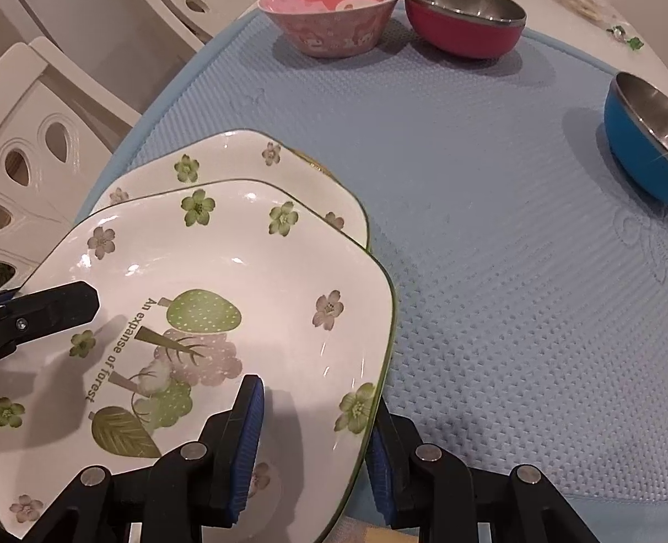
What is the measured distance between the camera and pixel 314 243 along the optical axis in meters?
0.14

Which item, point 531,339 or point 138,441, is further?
point 531,339

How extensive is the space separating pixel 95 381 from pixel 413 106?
0.904 feet

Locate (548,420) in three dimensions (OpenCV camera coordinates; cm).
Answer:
(11.5, 7.4, 14.0)

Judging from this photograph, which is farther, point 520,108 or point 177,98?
point 177,98

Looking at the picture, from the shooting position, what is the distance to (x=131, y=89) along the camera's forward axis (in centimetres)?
62.9

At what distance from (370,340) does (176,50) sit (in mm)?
521

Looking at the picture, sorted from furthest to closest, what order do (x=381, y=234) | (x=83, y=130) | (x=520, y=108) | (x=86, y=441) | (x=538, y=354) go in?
1. (x=83, y=130)
2. (x=520, y=108)
3. (x=381, y=234)
4. (x=538, y=354)
5. (x=86, y=441)

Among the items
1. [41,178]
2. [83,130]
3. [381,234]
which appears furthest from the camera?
[83,130]

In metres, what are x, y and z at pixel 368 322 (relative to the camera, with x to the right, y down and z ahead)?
(0.012, 0.017, 0.115)

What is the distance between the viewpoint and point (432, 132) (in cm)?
22.3

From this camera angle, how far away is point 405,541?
0.408 feet

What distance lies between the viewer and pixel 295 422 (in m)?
0.11

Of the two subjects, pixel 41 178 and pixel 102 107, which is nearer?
pixel 41 178

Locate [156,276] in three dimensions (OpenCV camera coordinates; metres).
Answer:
(-0.093, 0.001, 0.162)

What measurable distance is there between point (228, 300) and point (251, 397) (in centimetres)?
6.2

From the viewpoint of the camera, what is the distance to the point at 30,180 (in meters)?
0.25

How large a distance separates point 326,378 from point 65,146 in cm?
40.6

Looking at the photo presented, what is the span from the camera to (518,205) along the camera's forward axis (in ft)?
0.63

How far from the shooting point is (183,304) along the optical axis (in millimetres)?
153

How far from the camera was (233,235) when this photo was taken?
15.9 cm

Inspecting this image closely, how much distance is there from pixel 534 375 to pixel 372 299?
4.23 inches

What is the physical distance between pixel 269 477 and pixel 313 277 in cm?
7.9
